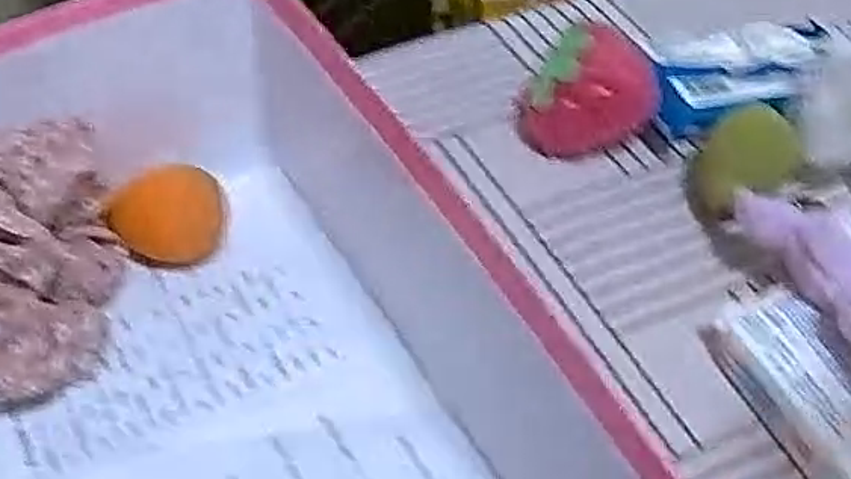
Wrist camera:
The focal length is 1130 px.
If only the right half of the picture were blacked out, would the orange ball near 165,212 be mostly blacked out too? Answer: No.
If this photo were rotated 90 degrees counterclockwise, would the green ball near 747,159 be above or below the strawberry plush? Answer: Above.
If this photo were mirrored horizontally, would the pink scrunchie appear to the left or right of the green ball near 747,159? Answer: Right.
If I push the flat white pack from its right side, will it move toward the centre or away from the centre of the photo? Answer: Toward the centre.
Camera's view: is leftward or rightward the way to push the orange ball near 165,212 so it ends up touching the strawberry plush? Answer: Rightward.
If the pink scrunchie were mistakenly moved to exactly where the flat white pack is, would it shift to the right or left? Answer: Right.
